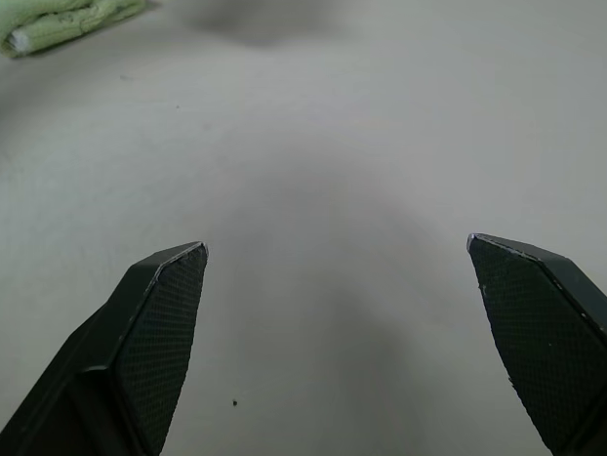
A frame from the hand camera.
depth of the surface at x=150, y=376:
6.7cm.
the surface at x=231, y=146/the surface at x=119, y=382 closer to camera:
The surface at x=119, y=382.
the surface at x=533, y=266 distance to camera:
7.5cm.
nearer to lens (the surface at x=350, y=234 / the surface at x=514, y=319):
The surface at x=514, y=319.
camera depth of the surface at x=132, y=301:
6.7cm.
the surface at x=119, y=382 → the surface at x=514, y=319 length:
7.6cm.
